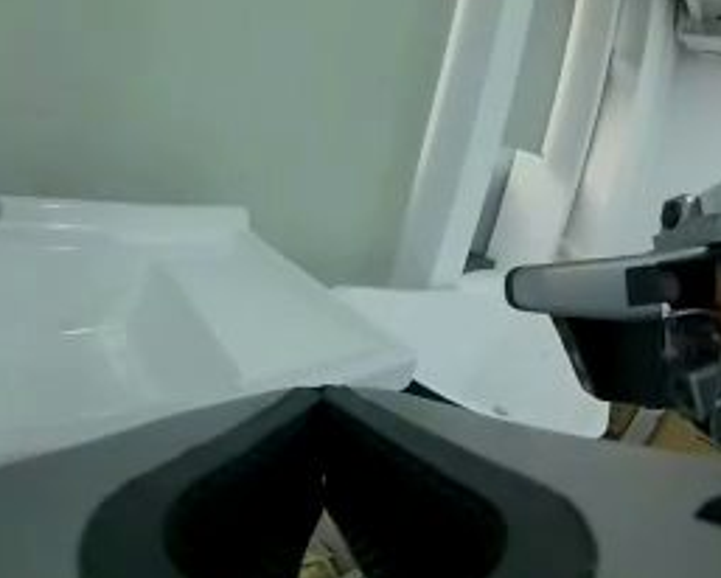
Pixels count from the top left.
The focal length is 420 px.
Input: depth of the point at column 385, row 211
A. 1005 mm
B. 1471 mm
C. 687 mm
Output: B.
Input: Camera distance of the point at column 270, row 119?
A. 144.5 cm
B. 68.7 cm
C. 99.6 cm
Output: C.
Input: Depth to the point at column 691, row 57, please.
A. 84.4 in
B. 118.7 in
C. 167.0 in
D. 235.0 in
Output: B.
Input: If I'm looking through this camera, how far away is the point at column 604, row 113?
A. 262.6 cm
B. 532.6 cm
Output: A.
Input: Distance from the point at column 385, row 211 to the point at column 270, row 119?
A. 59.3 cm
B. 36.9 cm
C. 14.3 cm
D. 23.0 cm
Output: A.
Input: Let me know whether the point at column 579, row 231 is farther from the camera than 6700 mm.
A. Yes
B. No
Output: B.
